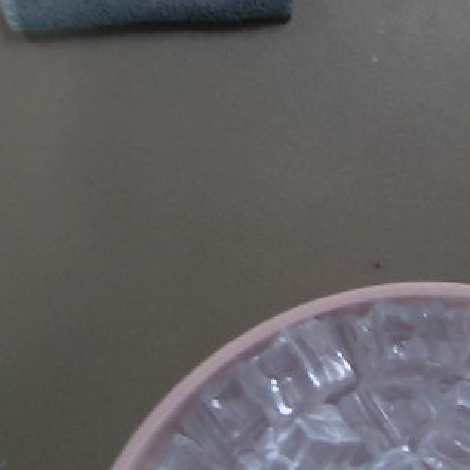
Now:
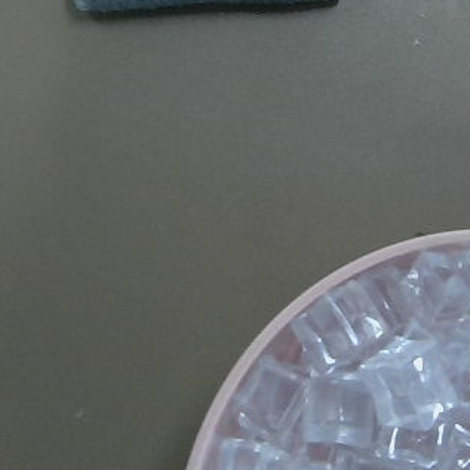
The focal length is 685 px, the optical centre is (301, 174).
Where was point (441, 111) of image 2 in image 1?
[400, 134]
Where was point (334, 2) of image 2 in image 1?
[285, 18]
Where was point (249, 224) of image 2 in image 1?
[193, 257]
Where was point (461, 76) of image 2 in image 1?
[423, 95]
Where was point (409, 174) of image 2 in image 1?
[367, 201]
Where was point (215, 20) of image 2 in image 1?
[158, 38]
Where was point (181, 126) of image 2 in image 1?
[120, 152]
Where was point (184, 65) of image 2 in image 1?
[124, 87]
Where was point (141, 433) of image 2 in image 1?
out of view
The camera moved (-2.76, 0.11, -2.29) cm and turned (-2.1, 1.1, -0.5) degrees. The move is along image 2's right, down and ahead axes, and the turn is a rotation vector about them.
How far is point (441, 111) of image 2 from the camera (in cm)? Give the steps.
Match in image 1: (400, 134)
Lens distortion: small
Corrected for the turn = (400, 134) rotated by (2.1, -1.1, 0.5) degrees = (387, 110)
Shift in x = 387 − 441 = -54 px
Pixels from centre = 387 − 301 = 86 px
Depth = (focal length × move right − pixels from centre × move ahead) / shift = (685 × (-2.76) − 86 × (-2.29)) / (-54) = (-1890.6 − (-196.94)) / (-54) = -1693.66 / (-54) = 31.4 cm
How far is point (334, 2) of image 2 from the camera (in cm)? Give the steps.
Match in image 1: (285, 18)
Lens distortion: small
Corrected for the turn = (285, 18) rotated by (2.1, -1.1, 0.5) degrees = (273, -9)
Shift in x = 273 − 334 = -61 px
Pixels from centre = 273 − 301 = -28 px
Depth = (focal length × move right − pixels from centre × move ahead) / shift = (685 × (-2.76) − (-28) × (-2.29)) / (-61) = (-1890.6 − 64.12) / (-61) = -1954.72 / (-61) = 32.0 cm
